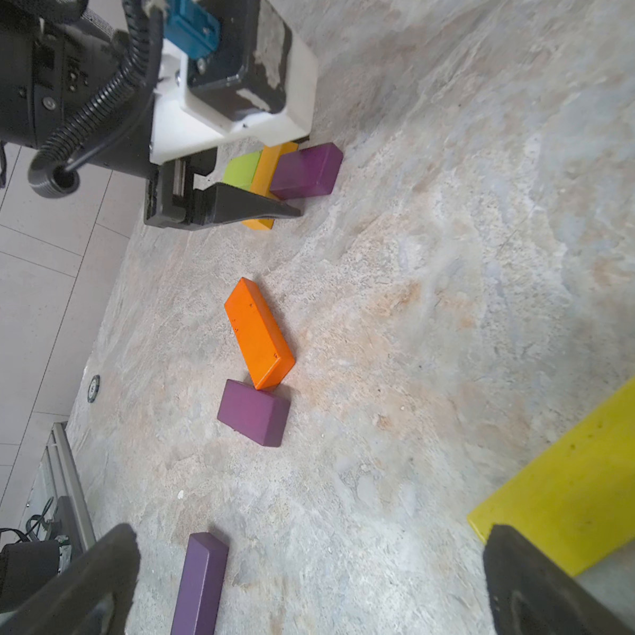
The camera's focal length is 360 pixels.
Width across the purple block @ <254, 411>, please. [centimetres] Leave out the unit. 3.0
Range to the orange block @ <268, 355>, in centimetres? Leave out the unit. 23.8
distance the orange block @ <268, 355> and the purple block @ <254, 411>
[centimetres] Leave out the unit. 3.5
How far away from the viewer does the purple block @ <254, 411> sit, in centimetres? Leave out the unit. 23.7
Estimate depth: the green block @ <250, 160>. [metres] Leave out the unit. 0.330
